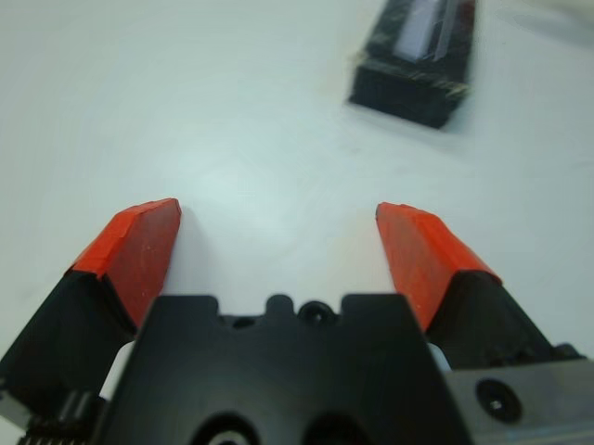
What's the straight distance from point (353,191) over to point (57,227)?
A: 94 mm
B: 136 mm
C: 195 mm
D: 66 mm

B

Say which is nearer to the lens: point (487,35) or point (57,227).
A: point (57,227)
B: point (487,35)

A

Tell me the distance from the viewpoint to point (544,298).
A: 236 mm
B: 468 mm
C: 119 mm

C

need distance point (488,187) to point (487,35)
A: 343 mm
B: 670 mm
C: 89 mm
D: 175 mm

D

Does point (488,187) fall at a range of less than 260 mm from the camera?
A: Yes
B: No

A

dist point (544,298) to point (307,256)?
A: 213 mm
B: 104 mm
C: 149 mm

B

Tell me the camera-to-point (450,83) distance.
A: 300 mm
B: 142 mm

B

